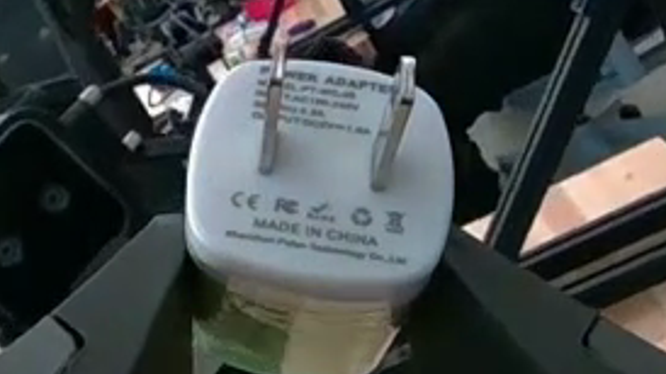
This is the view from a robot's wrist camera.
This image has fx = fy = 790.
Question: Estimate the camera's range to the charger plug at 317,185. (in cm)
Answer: about 9.0 centimetres

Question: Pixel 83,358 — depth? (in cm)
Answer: about 6.6 centimetres

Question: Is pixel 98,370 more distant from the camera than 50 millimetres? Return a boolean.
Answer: true

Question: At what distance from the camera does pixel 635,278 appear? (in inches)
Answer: about 22.9 inches

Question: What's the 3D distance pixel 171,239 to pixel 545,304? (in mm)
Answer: about 43 millimetres

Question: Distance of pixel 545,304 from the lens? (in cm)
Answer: about 8.2 centimetres

